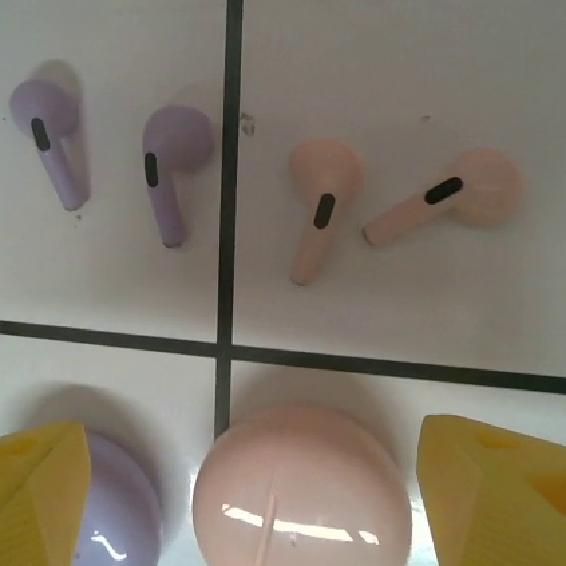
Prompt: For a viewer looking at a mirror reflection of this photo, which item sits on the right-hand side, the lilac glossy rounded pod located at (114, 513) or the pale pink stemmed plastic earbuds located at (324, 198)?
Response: the lilac glossy rounded pod

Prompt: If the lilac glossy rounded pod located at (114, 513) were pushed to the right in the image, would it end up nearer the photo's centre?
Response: yes

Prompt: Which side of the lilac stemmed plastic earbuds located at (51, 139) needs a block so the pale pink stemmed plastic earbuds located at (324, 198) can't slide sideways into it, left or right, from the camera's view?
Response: right

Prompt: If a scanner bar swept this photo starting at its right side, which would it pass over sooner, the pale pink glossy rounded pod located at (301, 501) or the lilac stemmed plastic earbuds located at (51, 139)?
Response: the pale pink glossy rounded pod

